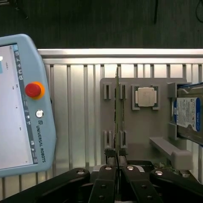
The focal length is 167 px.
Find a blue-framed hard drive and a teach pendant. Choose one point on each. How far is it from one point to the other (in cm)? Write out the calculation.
Blue-framed hard drive: at (195, 116), depth ≈ 29.1 cm
Teach pendant: at (7, 105), depth ≈ 35.5 cm
Difference across the image ≈ 37.1 cm
Depth difference = 35.5 − 29.1 = 6.4 cm
Straight-line distance = √(difference across the image² + depth difference²) = √(37.1² + 6.4²) = 37.6 cm
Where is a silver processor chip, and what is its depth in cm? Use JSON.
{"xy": [146, 96], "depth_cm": 38.1}
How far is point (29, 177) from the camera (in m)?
0.40
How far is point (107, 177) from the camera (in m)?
0.10
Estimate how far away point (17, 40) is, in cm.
35.3
